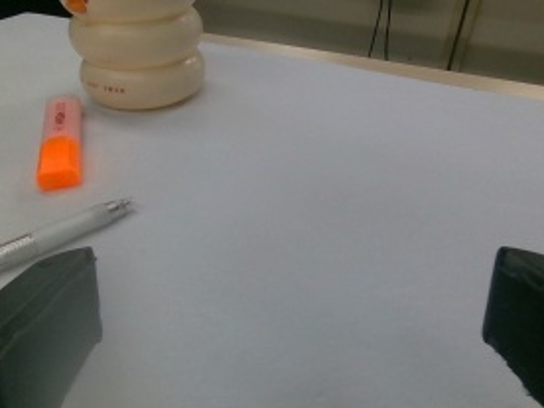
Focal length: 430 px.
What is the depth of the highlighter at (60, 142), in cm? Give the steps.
Physical size ≈ 2.3 cm
Edge pixels: (42, 142), (79, 142)
Size in the image = 79 − 42 = 37 px
Distance = focal length × physical size / size in the image = 430 × 2.3 / 37 = 26.7 cm
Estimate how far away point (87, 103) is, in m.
0.35
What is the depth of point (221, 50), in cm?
45.5
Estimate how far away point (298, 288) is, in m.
0.19
